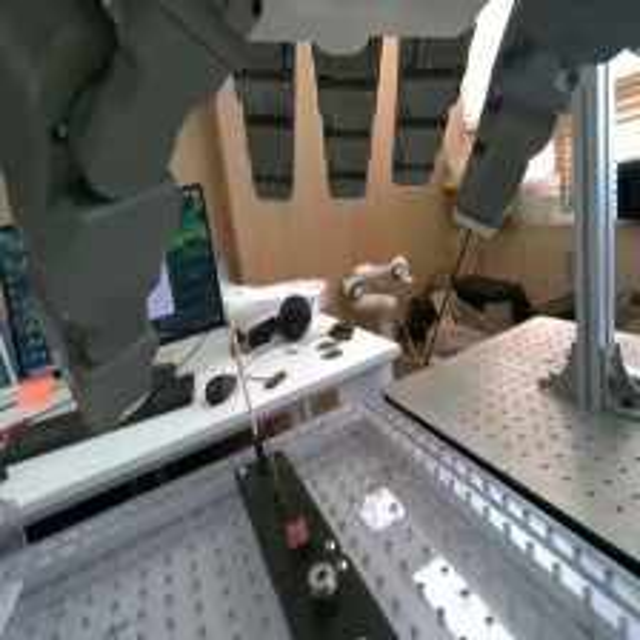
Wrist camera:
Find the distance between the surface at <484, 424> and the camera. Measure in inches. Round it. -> 20 inches
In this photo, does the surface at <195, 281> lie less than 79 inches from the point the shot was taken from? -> yes
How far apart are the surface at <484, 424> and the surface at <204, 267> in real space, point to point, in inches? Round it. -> 34 inches
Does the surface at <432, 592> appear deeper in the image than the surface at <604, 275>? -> no
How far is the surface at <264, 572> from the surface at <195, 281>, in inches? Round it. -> 34 inches
